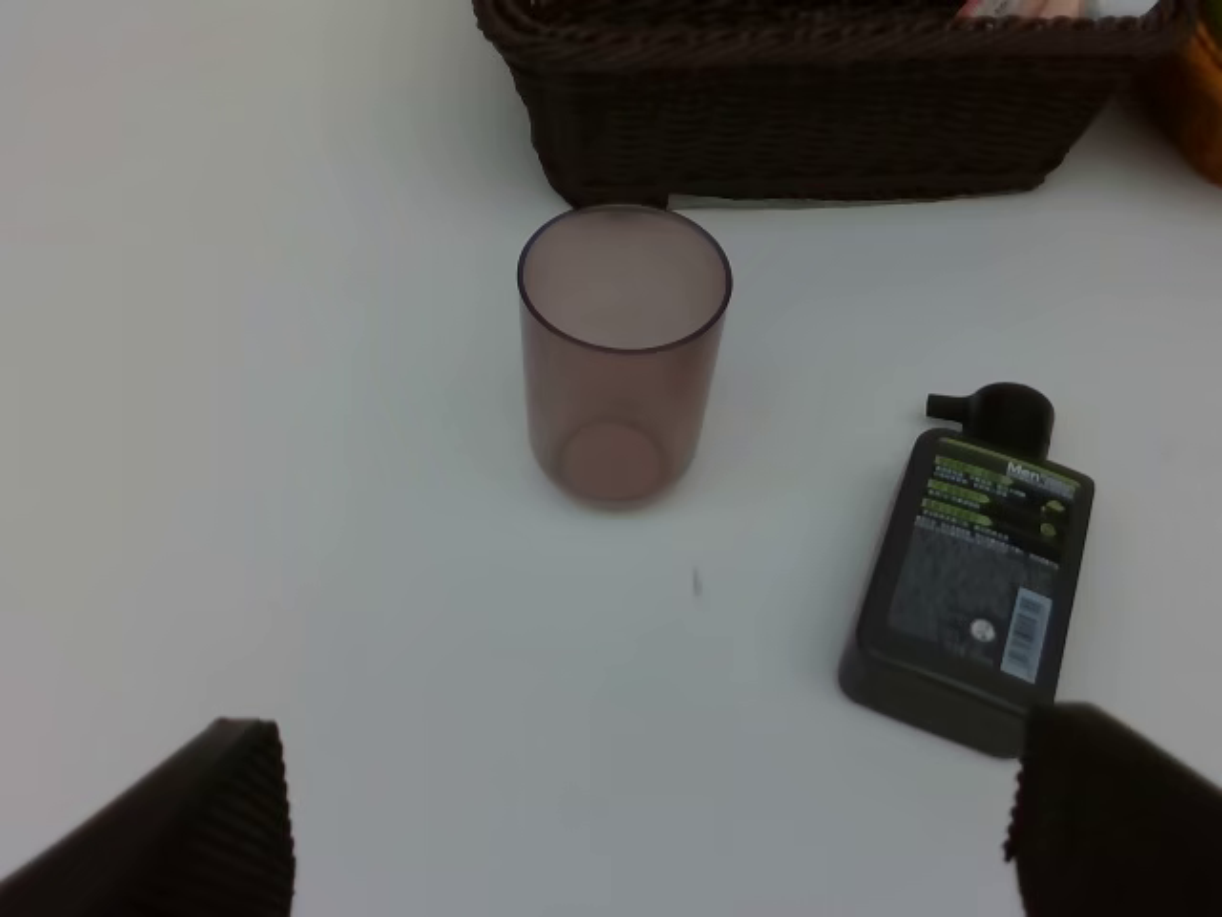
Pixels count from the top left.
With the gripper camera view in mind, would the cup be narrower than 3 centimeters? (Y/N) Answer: N
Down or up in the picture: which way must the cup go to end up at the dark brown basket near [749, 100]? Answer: Up
